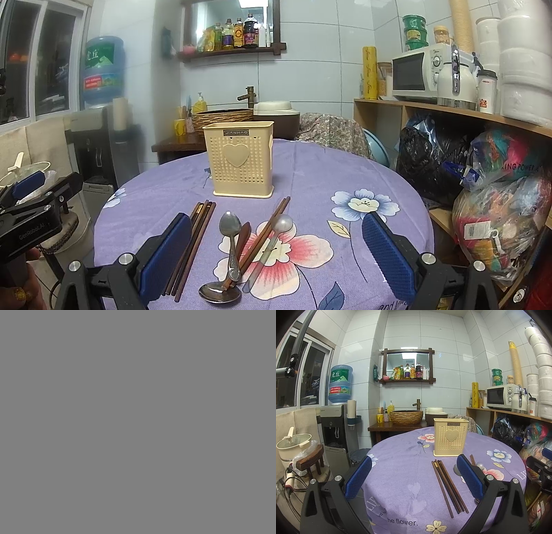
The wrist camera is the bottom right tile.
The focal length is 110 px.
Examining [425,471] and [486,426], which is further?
[486,426]

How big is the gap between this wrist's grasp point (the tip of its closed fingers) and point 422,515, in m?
0.158

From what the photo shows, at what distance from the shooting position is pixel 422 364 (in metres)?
1.349

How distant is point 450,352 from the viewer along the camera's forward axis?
1303 millimetres

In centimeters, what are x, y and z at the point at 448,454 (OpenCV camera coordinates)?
(14.8, 12.2, 42.6)

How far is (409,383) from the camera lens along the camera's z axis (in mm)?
1395

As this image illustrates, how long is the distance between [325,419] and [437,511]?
111.5cm

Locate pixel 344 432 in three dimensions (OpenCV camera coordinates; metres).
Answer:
(-0.645, 0.059, 0.821)

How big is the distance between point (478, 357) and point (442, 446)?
162.7 centimetres

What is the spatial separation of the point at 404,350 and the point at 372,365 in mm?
556

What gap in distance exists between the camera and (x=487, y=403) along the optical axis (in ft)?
3.548

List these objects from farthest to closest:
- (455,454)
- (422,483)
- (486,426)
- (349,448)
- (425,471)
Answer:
(486,426) > (349,448) > (455,454) > (425,471) > (422,483)

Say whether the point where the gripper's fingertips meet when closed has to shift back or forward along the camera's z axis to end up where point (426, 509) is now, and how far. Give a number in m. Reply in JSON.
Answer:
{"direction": "forward", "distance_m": 0.049}

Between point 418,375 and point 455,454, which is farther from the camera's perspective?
point 418,375

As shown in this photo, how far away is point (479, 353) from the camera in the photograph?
1105 mm

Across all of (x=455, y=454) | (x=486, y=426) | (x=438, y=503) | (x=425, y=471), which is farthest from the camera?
(x=486, y=426)

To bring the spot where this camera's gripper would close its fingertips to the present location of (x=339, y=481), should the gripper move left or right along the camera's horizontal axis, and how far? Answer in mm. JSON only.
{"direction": "left", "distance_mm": 58}

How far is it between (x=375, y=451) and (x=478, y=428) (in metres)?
1.236

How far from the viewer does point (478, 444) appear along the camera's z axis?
52.2cm

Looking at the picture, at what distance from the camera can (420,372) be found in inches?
49.41

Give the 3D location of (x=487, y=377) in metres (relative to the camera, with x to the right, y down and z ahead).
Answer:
(1.005, -0.659, 1.091)

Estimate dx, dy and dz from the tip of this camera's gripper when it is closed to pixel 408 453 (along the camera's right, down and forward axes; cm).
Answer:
(-2.8, 9.0, 32.8)

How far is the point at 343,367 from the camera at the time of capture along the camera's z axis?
74.3 centimetres

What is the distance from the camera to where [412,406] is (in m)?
1.456

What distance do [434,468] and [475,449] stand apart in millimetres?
280

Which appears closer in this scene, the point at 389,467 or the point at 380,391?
the point at 389,467

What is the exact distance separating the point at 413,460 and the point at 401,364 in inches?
55.11
